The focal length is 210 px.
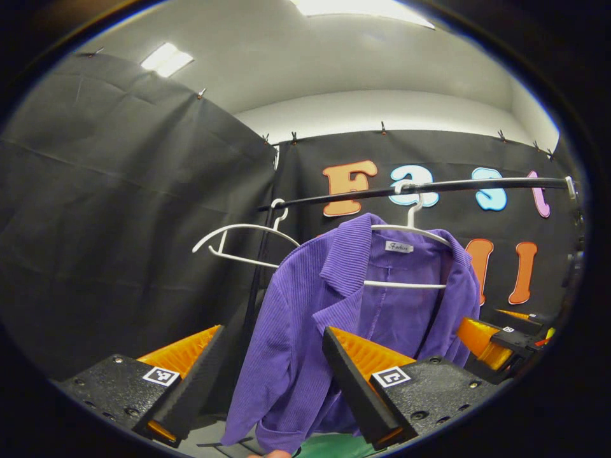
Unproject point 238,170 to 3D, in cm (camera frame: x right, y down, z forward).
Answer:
(-32.7, -33.7, 93.5)

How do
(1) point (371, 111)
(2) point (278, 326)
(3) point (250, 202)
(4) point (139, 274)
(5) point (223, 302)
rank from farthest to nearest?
(1) point (371, 111)
(3) point (250, 202)
(5) point (223, 302)
(4) point (139, 274)
(2) point (278, 326)

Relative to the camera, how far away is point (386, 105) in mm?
1797

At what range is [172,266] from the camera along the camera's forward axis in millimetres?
600

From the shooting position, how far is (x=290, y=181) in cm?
112.5

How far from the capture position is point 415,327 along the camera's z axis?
0.886ft

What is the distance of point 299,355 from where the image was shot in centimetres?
21.8

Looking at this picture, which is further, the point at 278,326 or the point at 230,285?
the point at 230,285

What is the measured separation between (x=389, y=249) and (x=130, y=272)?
2.330ft

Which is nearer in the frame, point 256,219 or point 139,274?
point 139,274

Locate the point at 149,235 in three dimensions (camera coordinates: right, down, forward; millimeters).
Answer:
(-515, 23, 531)

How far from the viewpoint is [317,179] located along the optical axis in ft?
3.443

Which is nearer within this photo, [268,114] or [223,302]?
[223,302]

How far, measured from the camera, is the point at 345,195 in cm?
41.0

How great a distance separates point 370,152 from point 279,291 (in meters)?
0.968

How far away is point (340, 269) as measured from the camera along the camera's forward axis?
23.2 centimetres

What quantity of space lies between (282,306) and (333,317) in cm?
6.2

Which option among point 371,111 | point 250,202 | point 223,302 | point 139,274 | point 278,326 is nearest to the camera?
point 278,326

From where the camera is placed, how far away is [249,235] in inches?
38.06

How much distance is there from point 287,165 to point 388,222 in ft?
2.311

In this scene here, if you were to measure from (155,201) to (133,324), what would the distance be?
0.502m

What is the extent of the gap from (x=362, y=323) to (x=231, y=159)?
94.7 cm

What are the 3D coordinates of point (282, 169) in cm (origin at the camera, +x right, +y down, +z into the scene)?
(-13.3, -41.1, 118.1)
